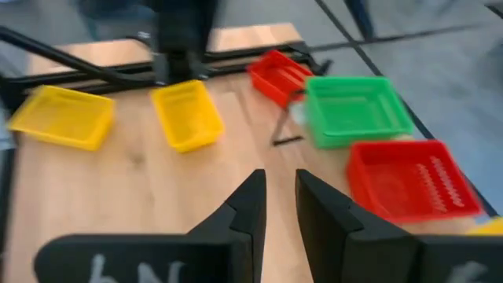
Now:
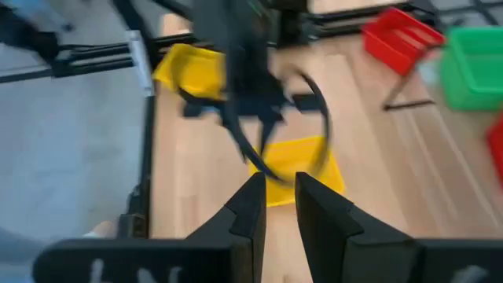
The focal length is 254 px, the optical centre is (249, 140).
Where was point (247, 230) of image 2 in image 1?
on the gripper
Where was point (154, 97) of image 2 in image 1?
[14, 150]
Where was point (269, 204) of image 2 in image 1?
hidden
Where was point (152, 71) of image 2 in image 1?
[6, 120]
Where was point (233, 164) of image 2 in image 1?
[117, 221]
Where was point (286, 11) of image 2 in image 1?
[172, 53]
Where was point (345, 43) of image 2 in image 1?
[235, 81]
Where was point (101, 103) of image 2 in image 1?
out of view
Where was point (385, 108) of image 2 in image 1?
[274, 143]
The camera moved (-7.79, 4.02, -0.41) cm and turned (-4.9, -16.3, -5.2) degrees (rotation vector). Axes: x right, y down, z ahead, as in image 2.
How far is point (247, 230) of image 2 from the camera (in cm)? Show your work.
Match in image 1: it moves with the camera, so can't triangulate
Depth by eye: about 6.0 cm
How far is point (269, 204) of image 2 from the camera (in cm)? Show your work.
Match in image 1: hidden, so can't triangulate
Depth by eye: about 48.1 cm
